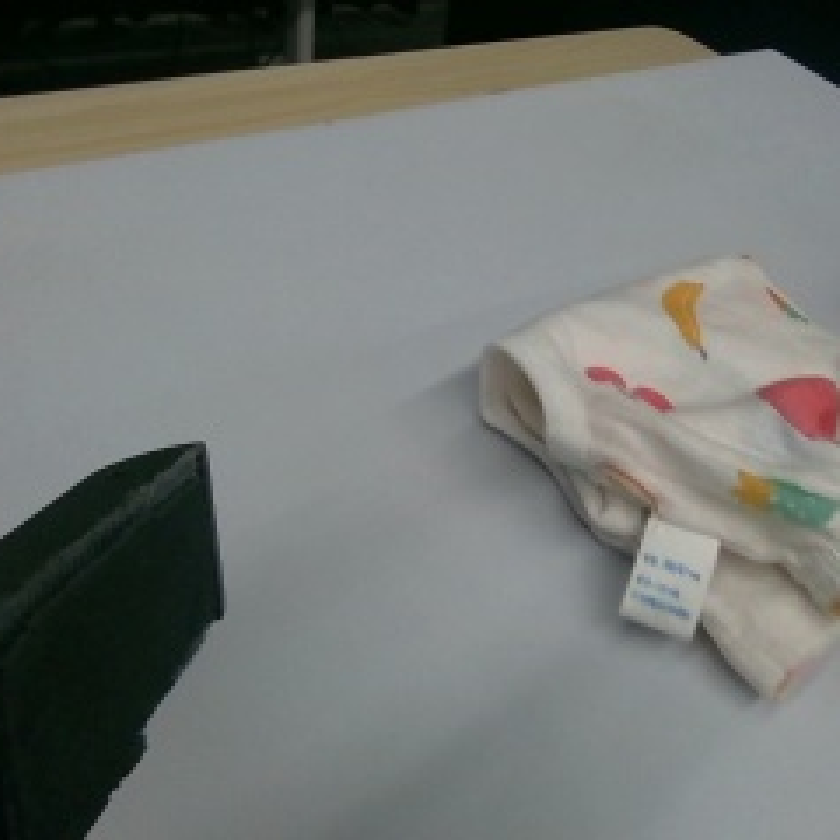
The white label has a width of 1.9 centimetres.
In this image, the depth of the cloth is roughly 23.2 centimetres.
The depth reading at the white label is 20.0 centimetres.
